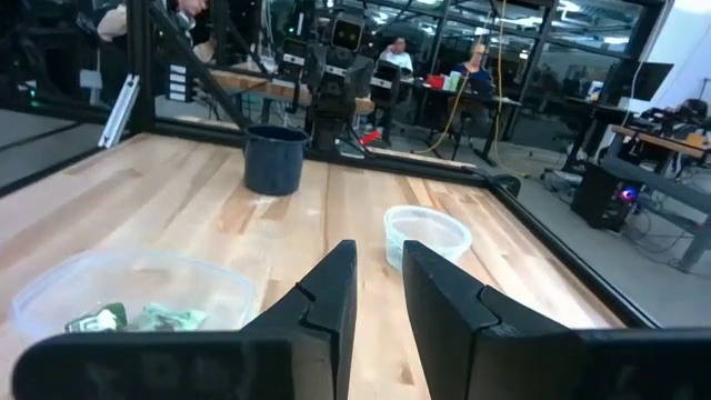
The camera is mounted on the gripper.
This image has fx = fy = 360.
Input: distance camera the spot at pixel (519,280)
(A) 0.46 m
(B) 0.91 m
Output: A
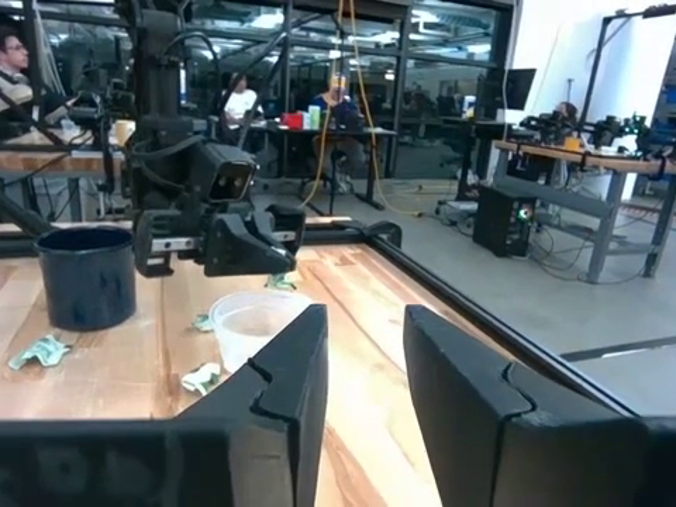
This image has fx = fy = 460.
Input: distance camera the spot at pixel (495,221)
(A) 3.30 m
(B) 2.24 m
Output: A
